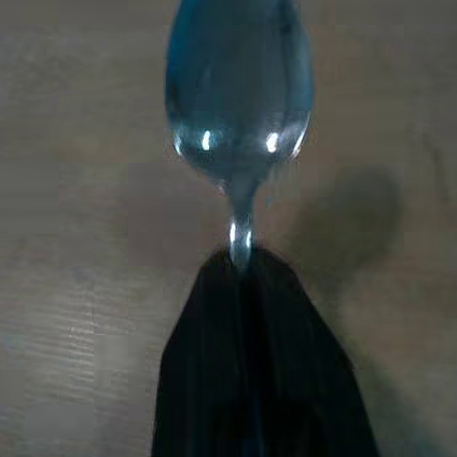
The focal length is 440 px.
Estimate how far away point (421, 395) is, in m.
0.118
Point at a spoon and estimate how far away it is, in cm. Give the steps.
Pixel: (237, 73)
Opposite edges: (166, 111), (312, 111)
Size in pixels = 312 - 166 = 146 px
Real size ≈ 3.7 cm
Distance from the camera = focal length · real size / size in pixels = 440 · 3.7 / 146 = 11.2 cm
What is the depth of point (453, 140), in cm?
16.1
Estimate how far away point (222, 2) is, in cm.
10.7
